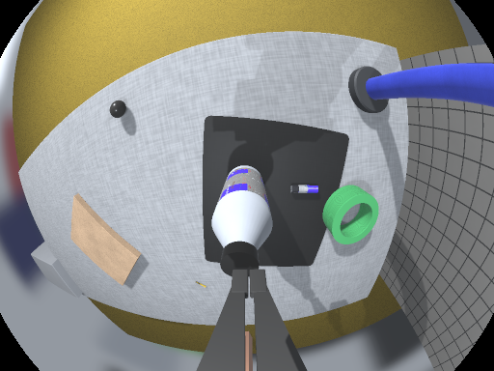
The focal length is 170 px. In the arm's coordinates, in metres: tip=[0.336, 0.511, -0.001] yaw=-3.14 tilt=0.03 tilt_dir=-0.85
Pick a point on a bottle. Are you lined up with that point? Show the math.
Bottle: at (242, 219)
Where the gripper would land: (248, 265)
Offset right in the image ≈ -0.005 m
Offset up in the image ≈ 0.020 m
Image right, in the arm's axes = (cos(yaw), sin(yaw)) = (cos(-3.14), sin(-3.14)) = (-1.000, -0.002)
Image up, in the arm's axes = (-sin(yaw), cos(yaw)) = (0.002, -1.000)
Move = offset right · image right + offset up · image up = -0.005 · (-1.000, -0.002) + 0.020 · (0.002, -1.000) = (0.005, -0.020) m
Goal = tip + move = (0.336, 0.511) + (0.005, -0.020) = (0.341, 0.491) m
Length of the move = √(0.005² + (-0.020)²) = 0.021 m
Lined up (within 0.02 m)? 0.021 ≥ 0.02, so no
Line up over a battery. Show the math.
Battery: at (304, 188)
Where the gripper would land: (248, 265)
Offset right in the image ≈ 0.097 m
Offset up in the image ≈ -0.008 m, ignoring height (the point only appears above the landing spot because of the viewpoint)
Image right, in the arm's axes = (cos(yaw), sin(yaw)) = (cos(-3.14), sin(-3.14)) = (-1.000, -0.002)
Image up, in the arm's axes = (-sin(yaw), cos(yaw)) = (0.002, -1.000)
Move = offset right · image right + offset up · image up = 0.097 · (-1.000, -0.002) + (-0.008) · (0.002, -1.000) = (-0.097, 0.008) m
Goal = tip + move = (0.336, 0.511) + (-0.097, 0.008) = (0.239, 0.519) m
Length of the move = √((-0.097)² + 0.008²) = 0.097 m
Lined up before the move (within 0.02 m)? 0.097 ≥ 0.02, so no
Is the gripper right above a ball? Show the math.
Ball: at (118, 108)
Where the gripper would land: (248, 265)
Offset right in the image ≈ -0.229 m
Offset up in the image ≈ 0.154 m
Image right, in the arm's axes = (cos(yaw), sin(yaw)) = (cos(-3.14), sin(-3.14)) = (-1.000, -0.002)
Image up, in the arm's axes = (-sin(yaw), cos(yaw)) = (0.002, -1.000)
Move = offset right · image right + offset up · image up = -0.229 · (-1.000, -0.002) + 0.154 · (0.002, -1.000) = (0.229, -0.154) m
Goal = tip + move = (0.336, 0.511) + (0.229, -0.154) = (0.565, 0.357) m
Length of the move = √(0.229² + (-0.154)²) = 0.276 m
Lined up (within 0.02 m)? 0.276 ≥ 0.02, so no
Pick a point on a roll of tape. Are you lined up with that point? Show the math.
Roll of tape: at (359, 221)
Where the gripper would land: (248, 265)
Offset right in the image ≈ 0.235 m
Offset up in the image ≈ -0.083 m, ignoring height (the point only appears above the landing spot because of the viewpoint)
Image right, in the arm's axes = (cos(yaw), sin(yaw)) = (cos(-3.14), sin(-3.14)) = (-1.000, -0.002)
Image up, in the arm's axes = (-sin(yaw), cos(yaw)) = (0.002, -1.000)
Move = offset right · image right + offset up · image up = 0.235 · (-1.000, -0.002) + (-0.083) · (0.002, -1.000) = (-0.235, 0.083) m
Goal = tip + move = (0.336, 0.511) + (-0.235, 0.083) = (0.101, 0.594) m
Length of the move = √((-0.235)² + 0.083²) = 0.249 m
Lined up (within 0.02 m)? 0.249 ≥ 0.02, so no
